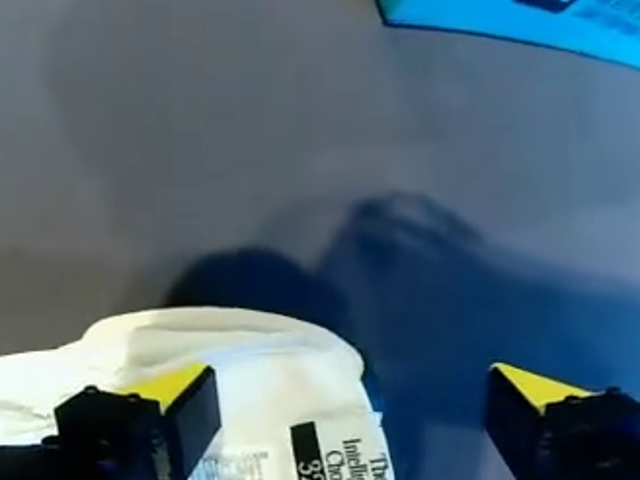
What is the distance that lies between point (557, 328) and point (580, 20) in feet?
0.777

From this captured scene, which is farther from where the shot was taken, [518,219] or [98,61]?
[518,219]

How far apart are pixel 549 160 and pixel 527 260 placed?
0.080 meters

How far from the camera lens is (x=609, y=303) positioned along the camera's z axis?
0.250 metres

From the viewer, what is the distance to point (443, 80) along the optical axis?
0.241m

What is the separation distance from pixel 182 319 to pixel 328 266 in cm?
7.6

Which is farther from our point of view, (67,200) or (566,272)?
(566,272)

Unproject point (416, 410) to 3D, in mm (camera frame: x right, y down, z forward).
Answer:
(49, 89, 197)

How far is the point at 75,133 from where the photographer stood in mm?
175

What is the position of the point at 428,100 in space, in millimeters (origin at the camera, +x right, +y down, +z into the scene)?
(65, -85, 235)

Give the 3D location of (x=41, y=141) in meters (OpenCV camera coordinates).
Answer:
(-0.142, -0.047, 0.170)

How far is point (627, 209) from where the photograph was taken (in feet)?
0.906

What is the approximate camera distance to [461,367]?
0.681 ft

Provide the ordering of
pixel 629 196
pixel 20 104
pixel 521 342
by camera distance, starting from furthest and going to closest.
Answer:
1. pixel 629 196
2. pixel 521 342
3. pixel 20 104

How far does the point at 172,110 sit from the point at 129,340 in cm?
11.4

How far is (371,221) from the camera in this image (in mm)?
210

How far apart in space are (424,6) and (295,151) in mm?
127

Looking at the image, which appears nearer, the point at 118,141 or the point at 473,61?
the point at 118,141

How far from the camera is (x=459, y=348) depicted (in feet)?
0.687

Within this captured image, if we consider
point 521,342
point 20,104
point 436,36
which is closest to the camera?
point 20,104

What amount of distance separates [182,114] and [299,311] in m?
0.113

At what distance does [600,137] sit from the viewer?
282 mm

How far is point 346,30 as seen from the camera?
0.750ft
